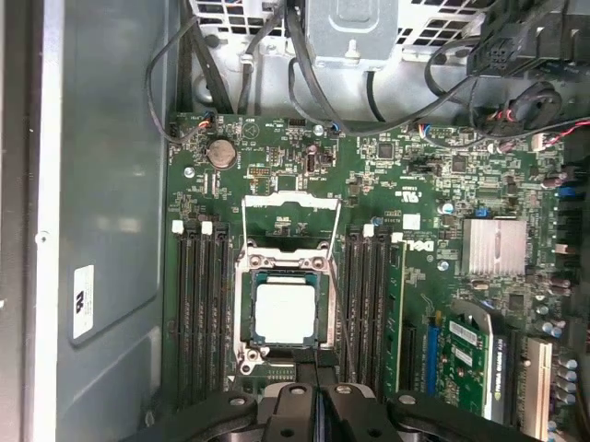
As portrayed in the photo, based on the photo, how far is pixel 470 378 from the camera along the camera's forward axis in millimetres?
229

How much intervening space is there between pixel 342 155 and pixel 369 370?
168mm

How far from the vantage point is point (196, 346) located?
275 millimetres

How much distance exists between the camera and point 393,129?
281mm

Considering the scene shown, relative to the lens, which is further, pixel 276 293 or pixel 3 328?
pixel 276 293

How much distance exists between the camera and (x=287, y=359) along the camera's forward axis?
277 mm

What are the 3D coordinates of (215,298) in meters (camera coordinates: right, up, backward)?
(-0.060, -0.055, -0.276)

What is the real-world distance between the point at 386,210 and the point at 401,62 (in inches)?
4.84

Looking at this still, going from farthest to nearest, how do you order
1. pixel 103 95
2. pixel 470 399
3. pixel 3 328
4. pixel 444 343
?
pixel 444 343 > pixel 470 399 > pixel 103 95 > pixel 3 328

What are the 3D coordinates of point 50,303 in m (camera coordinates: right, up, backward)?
(-0.085, -0.027, -0.125)

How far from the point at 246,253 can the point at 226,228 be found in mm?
24

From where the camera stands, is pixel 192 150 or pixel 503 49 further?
pixel 192 150

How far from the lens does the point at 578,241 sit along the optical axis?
0.271m

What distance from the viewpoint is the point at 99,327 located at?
0.180m

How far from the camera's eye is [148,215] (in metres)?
0.246

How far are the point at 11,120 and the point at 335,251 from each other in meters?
0.211

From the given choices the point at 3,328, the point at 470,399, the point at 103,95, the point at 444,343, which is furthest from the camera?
the point at 444,343

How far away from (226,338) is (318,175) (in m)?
0.143

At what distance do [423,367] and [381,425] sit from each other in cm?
22.0

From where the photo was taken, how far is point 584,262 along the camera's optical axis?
0.262 metres

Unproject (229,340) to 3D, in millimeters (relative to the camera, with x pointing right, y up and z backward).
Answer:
(-50, -88, -279)

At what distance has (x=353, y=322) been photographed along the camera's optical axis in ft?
0.922

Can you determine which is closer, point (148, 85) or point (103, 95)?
point (103, 95)
